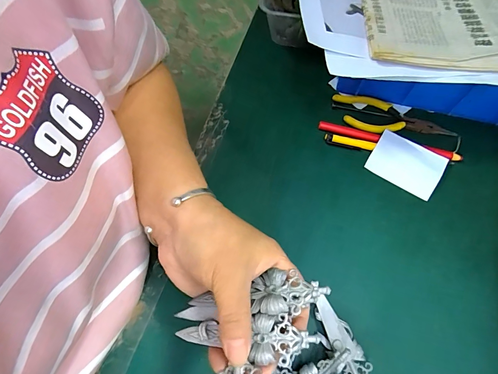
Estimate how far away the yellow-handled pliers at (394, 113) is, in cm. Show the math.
Edges: (334, 106), (445, 129)
True size parallel to the image plane ≈ 13.1 cm
Size in pixels = √((445 − 334)² + (129 − 106)²) = 113 px
Focal length ≈ 310 px
Depth = focal length × true size / size in pixels = 310 × 13.1 / 113 = 35.9 cm
